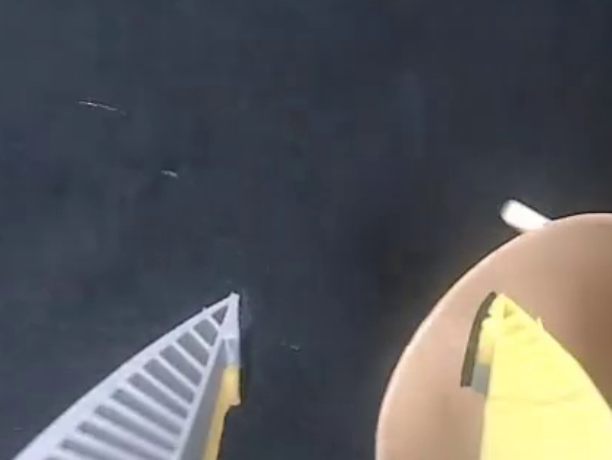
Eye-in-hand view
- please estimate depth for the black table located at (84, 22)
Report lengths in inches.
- It's roughly 6 inches from the lens.
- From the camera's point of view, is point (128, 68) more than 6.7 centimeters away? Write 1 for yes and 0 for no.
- 1
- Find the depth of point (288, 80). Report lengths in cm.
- Depth: 16 centimeters.
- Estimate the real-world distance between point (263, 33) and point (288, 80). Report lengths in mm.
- 12 millimeters
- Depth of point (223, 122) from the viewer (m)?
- Looks like 0.16 meters.
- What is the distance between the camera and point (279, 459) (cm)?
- About 18 centimeters from the camera.
